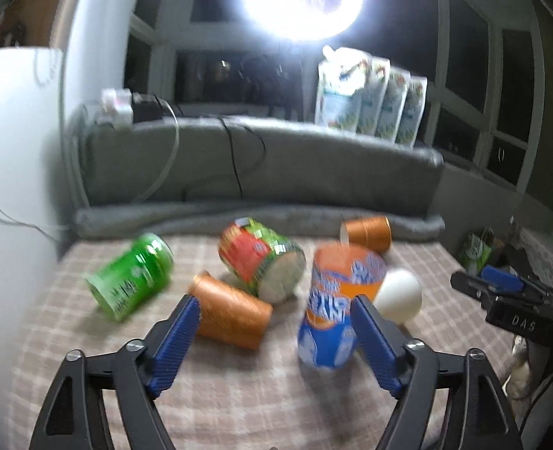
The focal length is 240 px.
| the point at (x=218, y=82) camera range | 99.2 cm |
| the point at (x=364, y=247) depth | 39.7 cm |
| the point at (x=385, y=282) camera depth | 25.6 cm |
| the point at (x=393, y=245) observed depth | 46.8 cm |
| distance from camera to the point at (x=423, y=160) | 46.6 cm |
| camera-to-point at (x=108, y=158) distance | 35.1 cm |
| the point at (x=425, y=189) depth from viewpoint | 50.7 cm |
